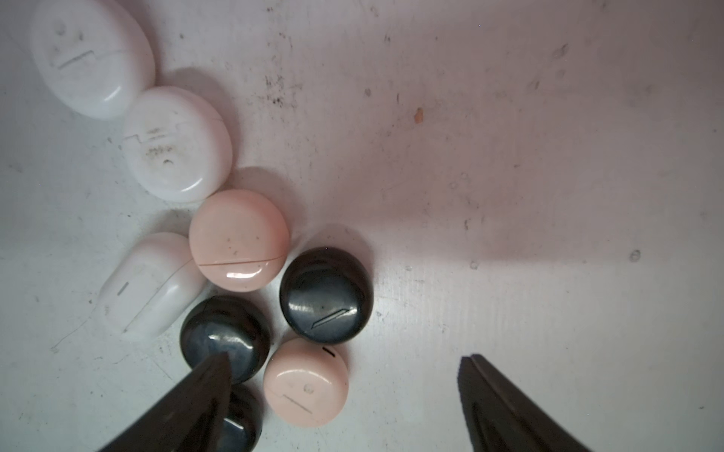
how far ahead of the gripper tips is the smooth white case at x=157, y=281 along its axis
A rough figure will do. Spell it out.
four centimetres

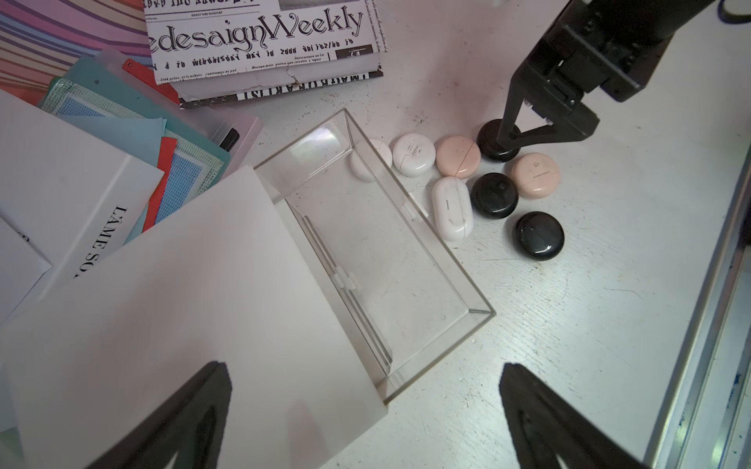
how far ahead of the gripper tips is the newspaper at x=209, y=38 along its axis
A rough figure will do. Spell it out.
twenty-eight centimetres

